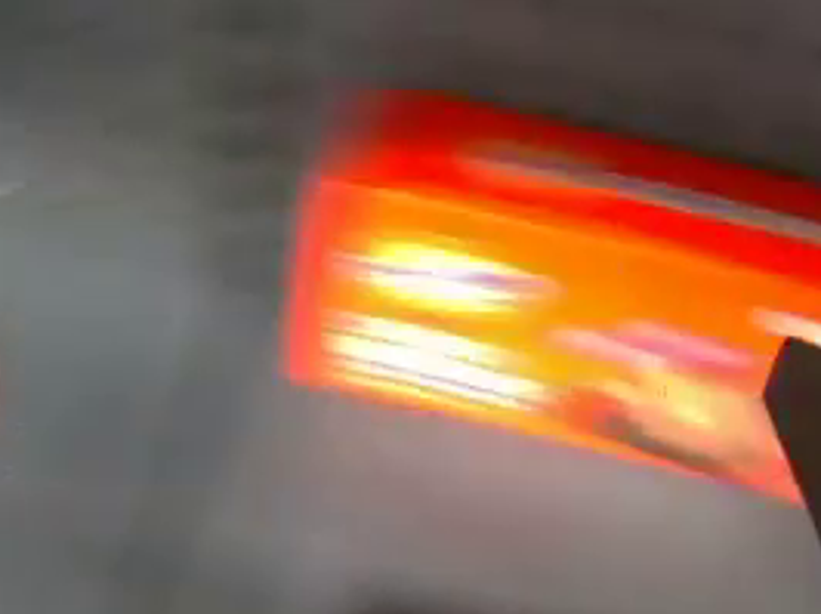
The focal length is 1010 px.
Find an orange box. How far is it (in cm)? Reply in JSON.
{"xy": [563, 276], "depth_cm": 32.6}
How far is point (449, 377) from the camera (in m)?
0.370
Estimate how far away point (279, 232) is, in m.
0.381
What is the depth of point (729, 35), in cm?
28.8
